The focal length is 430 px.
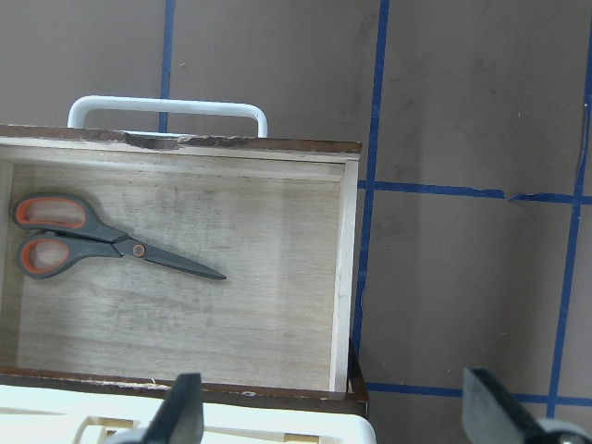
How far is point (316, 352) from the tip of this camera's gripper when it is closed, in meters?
0.229

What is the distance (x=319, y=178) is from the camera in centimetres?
37.0

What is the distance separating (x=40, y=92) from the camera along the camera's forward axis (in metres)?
0.495

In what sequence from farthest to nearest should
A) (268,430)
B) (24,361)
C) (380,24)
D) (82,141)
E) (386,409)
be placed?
(386,409), (380,24), (24,361), (82,141), (268,430)

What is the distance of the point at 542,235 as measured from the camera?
1.608 feet

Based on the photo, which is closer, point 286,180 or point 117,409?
point 117,409

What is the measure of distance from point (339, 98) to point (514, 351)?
0.357 m

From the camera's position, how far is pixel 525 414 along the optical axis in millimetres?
113

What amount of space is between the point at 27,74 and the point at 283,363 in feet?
1.432

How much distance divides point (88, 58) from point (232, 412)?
16.71 inches

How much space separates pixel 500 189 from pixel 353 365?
27.6 cm

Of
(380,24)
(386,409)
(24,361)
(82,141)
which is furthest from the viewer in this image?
(386,409)

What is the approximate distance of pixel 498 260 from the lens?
494mm

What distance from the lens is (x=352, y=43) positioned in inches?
18.95

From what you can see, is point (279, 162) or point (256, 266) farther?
point (256, 266)

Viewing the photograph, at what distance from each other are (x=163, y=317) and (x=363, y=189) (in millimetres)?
256

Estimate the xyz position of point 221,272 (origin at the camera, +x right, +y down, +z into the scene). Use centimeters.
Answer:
(-6.8, 4.4, 38.5)

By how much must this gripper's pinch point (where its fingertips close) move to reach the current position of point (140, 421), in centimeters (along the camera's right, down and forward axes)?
(-11.1, 6.6, 10.9)

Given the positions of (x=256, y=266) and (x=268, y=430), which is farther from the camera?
(x=256, y=266)

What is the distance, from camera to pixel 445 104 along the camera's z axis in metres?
0.483

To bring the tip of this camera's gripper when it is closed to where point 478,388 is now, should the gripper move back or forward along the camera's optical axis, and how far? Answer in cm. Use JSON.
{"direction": "back", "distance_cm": 2.8}

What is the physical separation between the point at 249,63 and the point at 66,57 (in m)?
0.211

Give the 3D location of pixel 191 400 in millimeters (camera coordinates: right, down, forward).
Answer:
(-32, 54, 131)

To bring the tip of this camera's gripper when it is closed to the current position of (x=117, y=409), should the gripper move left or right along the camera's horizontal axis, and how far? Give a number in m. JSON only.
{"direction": "left", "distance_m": 0.129}

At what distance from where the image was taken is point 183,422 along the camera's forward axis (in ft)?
0.403

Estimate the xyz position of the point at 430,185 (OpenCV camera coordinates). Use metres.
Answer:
(0.152, -0.044, 0.490)

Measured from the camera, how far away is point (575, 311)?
49.5cm
